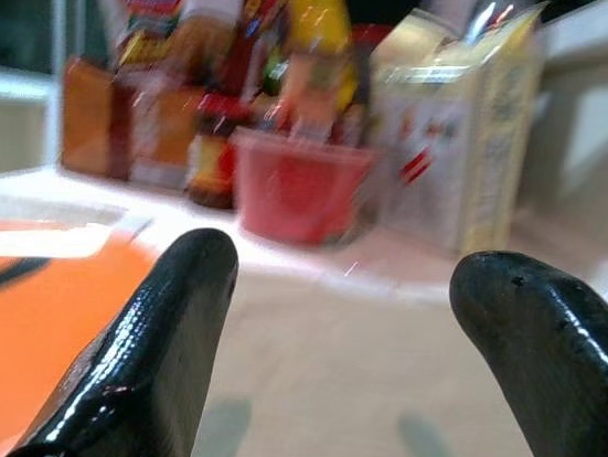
Depth to the spot at pixel (23, 251), please. (in inches) Number only. 9.9
Of the spot at pixel (305, 243) and the spot at pixel (571, 351), which lies nearer to the camera? spot at pixel (571, 351)
which of the spot at pixel (465, 88) and the spot at pixel (328, 415) does the camera see from farther away spot at pixel (465, 88)
Compare the depth of the spot at pixel (95, 244) and the spot at pixel (240, 380); which is closer to the camera? spot at pixel (240, 380)
Give the 3D distance separating the spot at pixel (328, 415) and the spot at pixel (465, 88). (in inches) Number only. 12.4
